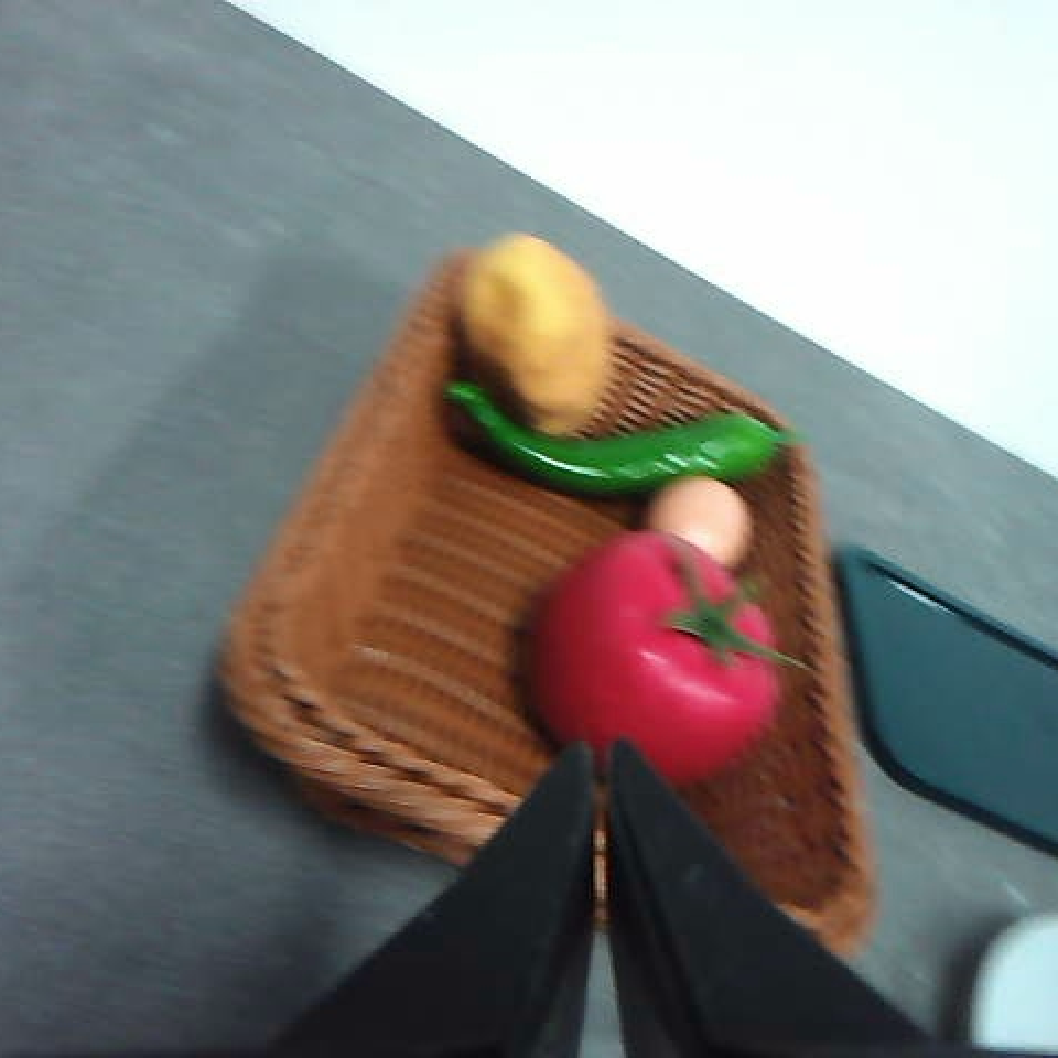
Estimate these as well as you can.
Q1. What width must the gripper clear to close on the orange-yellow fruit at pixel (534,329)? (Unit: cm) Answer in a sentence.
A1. The orange-yellow fruit at pixel (534,329) has a width of 7.8cm.

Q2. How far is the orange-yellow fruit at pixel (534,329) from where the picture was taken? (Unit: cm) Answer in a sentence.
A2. The orange-yellow fruit at pixel (534,329) appears at a camera distance of 38.4cm.

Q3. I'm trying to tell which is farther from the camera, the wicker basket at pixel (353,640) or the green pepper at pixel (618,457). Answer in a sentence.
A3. Ranking the wicker basket at pixel (353,640) and the green pepper at pixel (618,457) by depth, the farther comes out as the green pepper.

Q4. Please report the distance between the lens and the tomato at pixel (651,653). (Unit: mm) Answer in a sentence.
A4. The range from the camera to the tomato at pixel (651,653) is 300mm.

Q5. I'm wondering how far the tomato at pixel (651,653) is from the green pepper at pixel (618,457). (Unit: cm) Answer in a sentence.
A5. Measured in 3D, the distance from the green pepper at pixel (618,457) to the tomato at pixel (651,653) is 15.4cm.

